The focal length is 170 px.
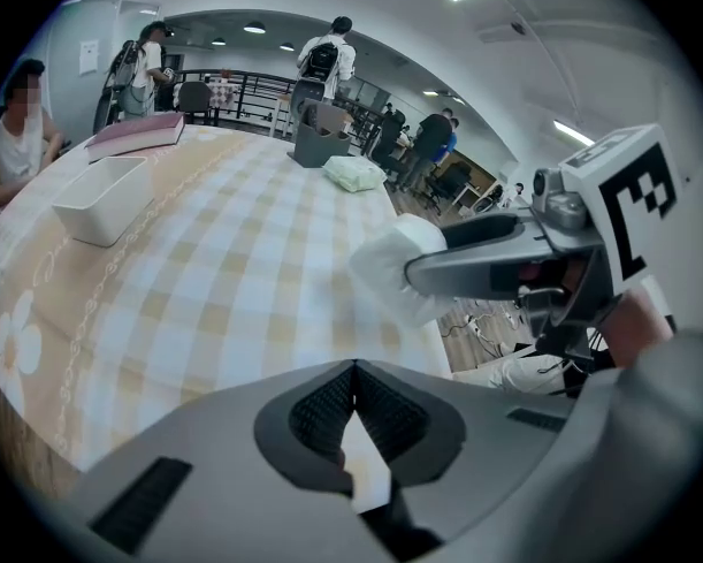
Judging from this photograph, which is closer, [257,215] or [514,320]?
[257,215]

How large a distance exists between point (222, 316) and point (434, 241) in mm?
213

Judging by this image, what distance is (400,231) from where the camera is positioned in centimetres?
12.0

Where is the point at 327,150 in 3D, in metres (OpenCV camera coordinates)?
(-0.067, -0.353, 0.398)

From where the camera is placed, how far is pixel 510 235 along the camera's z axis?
0.09 metres

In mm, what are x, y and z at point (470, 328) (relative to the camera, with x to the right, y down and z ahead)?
(1216, 495, 1556)

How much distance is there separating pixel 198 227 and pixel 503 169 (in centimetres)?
563.1

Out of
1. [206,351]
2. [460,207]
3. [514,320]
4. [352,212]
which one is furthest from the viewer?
[460,207]

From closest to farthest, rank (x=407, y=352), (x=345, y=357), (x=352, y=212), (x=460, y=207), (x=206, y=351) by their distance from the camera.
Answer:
(x=206, y=351)
(x=345, y=357)
(x=407, y=352)
(x=352, y=212)
(x=460, y=207)

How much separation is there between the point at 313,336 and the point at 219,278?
0.13 m

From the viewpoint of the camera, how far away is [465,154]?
10.872 ft

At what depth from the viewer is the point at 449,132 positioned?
1848mm

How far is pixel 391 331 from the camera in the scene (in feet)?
0.76

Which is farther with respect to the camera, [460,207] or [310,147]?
[460,207]

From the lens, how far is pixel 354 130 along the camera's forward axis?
3.02m

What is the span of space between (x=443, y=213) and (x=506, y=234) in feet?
12.57

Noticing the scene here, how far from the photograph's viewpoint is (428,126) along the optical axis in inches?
74.53

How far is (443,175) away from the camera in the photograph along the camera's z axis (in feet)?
8.27

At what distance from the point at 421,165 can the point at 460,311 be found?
7.526 feet

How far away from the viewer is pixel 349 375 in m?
0.10

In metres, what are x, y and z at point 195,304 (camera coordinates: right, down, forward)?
(-0.161, 0.025, 0.145)

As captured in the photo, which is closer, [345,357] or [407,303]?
[407,303]

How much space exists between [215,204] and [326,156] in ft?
1.07
